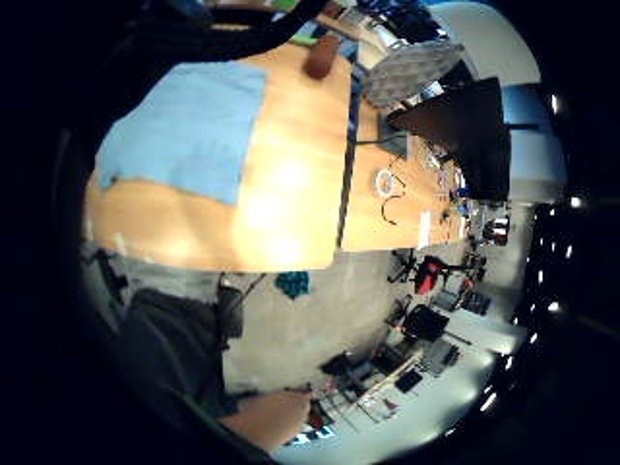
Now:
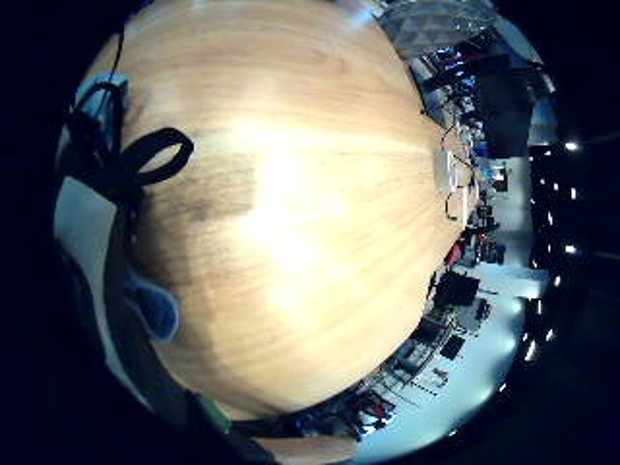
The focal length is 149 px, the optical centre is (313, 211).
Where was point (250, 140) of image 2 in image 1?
[258, 155]
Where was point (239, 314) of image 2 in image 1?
[226, 233]
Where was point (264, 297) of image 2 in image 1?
[242, 228]
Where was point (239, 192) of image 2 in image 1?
[247, 176]
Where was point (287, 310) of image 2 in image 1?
[250, 241]
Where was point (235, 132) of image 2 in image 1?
[253, 150]
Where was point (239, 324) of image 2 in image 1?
[223, 239]
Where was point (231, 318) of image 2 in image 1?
[221, 234]
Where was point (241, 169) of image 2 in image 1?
[251, 167]
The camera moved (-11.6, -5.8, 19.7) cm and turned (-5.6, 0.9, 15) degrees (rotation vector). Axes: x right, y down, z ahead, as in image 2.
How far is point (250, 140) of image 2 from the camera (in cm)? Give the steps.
Same point in image 1: (258, 155)
Lens distortion: too large to triangulate
Depth by eye ≈ 15.4 cm
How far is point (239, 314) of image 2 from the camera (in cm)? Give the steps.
Same point in image 1: (226, 233)
Lens distortion: too large to triangulate
Depth by eye ≈ 16.0 cm
